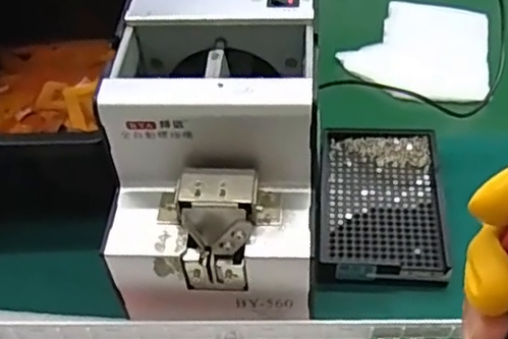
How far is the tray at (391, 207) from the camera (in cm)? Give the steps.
Edge pixels: (383, 131), (383, 282)
Actual size ≈ 11.4 cm
Size in the image = 282 − 131 = 151 px
Focal length ≈ 630 px
Distance = focal length × actual size ÷ size in the image = 630 × 11.4 ÷ 151 = 47.6 cm
